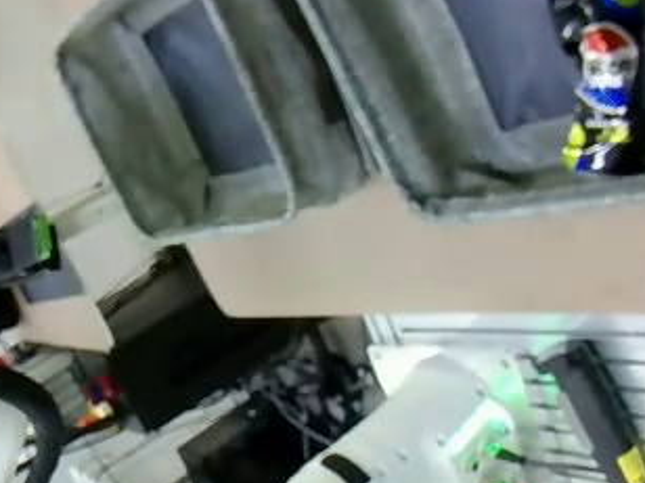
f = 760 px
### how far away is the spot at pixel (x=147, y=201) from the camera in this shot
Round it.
75 cm

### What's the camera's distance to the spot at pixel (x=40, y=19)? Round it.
282 cm

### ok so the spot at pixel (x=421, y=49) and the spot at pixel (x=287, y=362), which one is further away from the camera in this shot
the spot at pixel (x=287, y=362)

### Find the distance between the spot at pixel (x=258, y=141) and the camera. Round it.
68 cm

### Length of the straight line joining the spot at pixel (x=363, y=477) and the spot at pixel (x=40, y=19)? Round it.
263 cm

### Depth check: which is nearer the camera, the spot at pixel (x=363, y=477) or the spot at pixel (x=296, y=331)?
the spot at pixel (x=363, y=477)

